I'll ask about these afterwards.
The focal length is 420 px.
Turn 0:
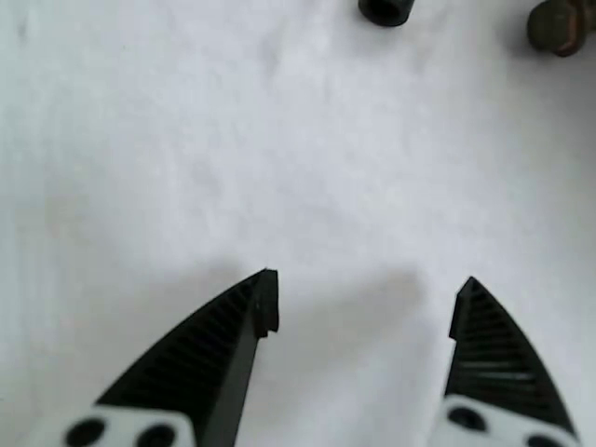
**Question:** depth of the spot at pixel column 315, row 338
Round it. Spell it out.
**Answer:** six inches

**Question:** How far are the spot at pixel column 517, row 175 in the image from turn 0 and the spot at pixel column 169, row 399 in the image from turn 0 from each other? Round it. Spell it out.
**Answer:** five inches

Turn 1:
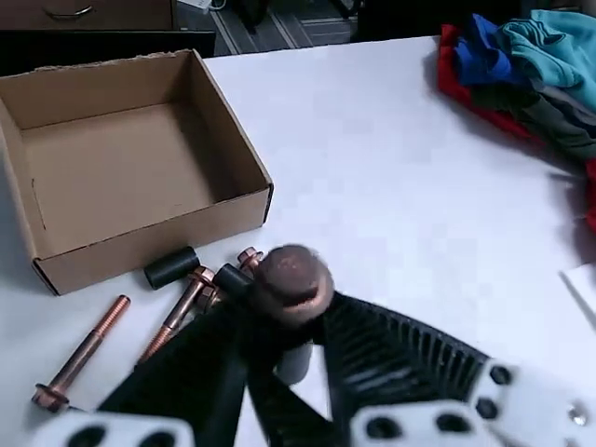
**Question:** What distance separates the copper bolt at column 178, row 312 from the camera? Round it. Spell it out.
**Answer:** eleven inches

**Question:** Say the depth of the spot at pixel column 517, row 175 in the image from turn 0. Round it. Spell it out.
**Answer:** six inches

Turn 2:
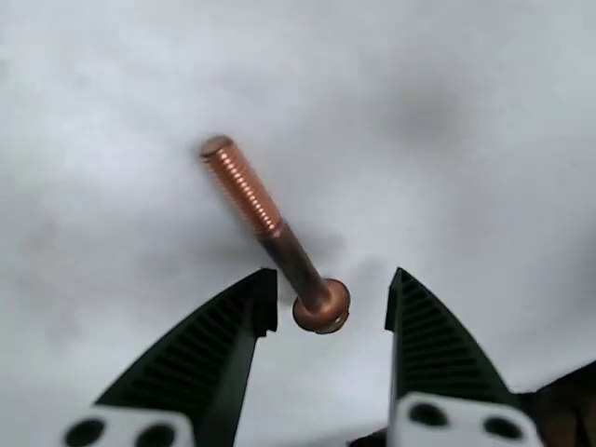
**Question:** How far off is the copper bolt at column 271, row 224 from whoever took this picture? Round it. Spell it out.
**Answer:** five inches

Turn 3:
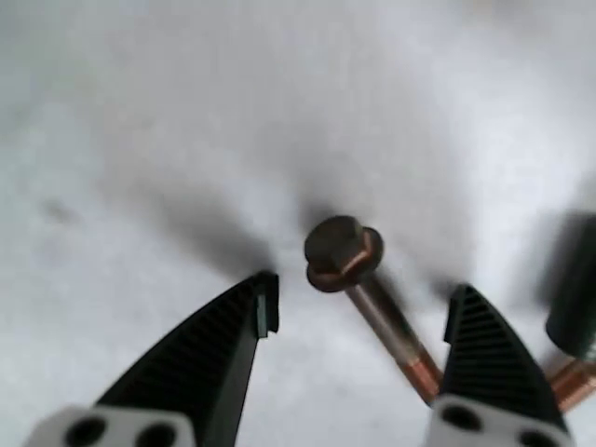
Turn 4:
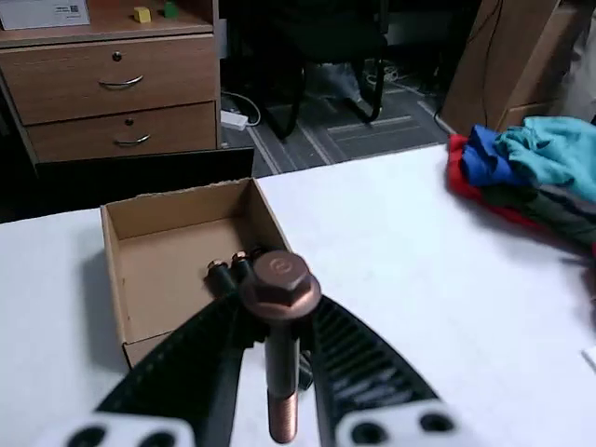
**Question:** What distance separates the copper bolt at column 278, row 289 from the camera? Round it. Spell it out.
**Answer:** four inches

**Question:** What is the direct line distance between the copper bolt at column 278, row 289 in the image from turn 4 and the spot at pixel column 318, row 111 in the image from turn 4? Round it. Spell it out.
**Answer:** eighty-one inches

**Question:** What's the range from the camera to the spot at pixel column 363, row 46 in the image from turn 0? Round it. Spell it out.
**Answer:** six inches

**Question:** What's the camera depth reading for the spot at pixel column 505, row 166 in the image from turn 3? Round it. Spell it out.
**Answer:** four inches

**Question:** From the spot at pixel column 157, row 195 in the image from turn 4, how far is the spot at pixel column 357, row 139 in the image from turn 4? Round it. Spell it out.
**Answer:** sixty-five inches

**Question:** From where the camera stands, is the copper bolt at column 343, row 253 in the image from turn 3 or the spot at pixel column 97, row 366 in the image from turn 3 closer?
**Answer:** the copper bolt at column 343, row 253 in the image from turn 3

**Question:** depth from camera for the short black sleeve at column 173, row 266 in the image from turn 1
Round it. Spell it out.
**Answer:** eleven inches

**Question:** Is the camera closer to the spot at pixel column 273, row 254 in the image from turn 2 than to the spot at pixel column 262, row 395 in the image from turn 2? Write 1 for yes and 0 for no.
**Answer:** 1

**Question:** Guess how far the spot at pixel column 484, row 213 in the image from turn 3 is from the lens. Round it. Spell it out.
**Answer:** five inches

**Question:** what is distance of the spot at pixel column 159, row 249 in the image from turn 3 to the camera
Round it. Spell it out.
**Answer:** five inches

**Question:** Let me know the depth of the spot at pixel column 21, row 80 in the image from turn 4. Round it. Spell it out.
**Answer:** thirty-eight inches

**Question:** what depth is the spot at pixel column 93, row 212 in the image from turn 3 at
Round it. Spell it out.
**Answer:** five inches

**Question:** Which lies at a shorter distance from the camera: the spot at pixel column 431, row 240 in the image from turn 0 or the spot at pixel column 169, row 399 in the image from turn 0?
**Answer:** the spot at pixel column 169, row 399 in the image from turn 0

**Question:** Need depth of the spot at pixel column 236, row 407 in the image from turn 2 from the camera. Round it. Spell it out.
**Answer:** four inches

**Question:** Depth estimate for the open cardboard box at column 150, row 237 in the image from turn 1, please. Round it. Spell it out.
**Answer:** ten inches

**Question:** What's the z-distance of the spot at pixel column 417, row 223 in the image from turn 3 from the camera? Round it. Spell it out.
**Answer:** five inches

